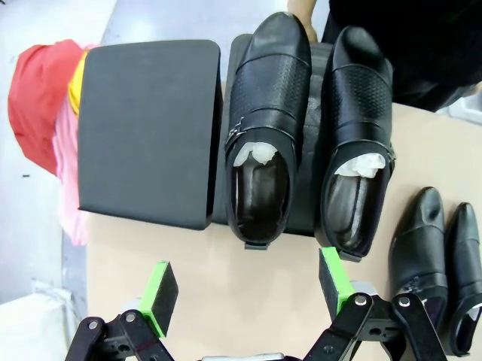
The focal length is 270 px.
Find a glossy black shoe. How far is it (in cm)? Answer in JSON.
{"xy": [269, 90], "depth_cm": 26.7}
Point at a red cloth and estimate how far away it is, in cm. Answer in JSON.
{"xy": [46, 67], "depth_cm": 57.8}
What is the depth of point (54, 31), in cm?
155.9
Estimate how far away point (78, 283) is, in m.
1.40
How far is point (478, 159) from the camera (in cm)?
38.6
